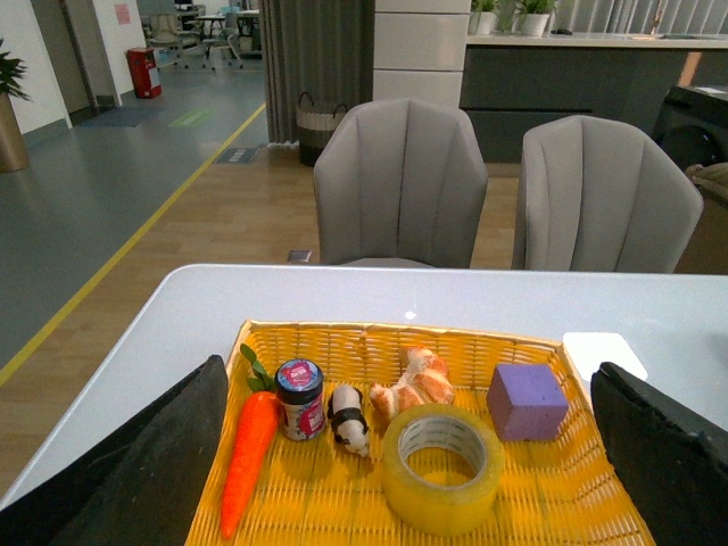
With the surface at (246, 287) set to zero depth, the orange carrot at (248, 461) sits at -35 cm.
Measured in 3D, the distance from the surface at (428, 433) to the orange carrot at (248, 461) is 18 cm.
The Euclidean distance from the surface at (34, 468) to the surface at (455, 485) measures 43 cm.
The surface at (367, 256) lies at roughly 120 cm from the camera.
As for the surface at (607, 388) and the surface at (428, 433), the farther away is the surface at (428, 433).
